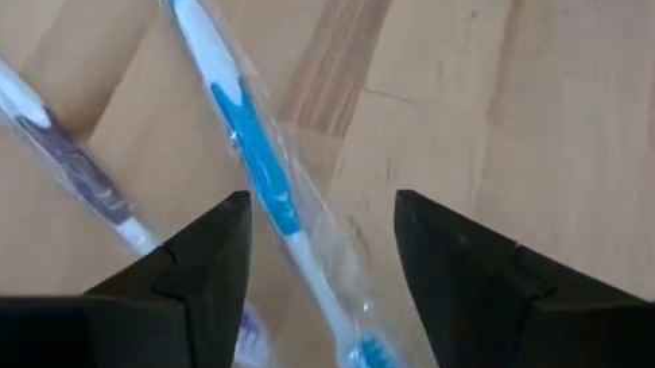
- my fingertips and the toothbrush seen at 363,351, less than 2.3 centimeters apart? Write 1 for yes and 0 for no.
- 0
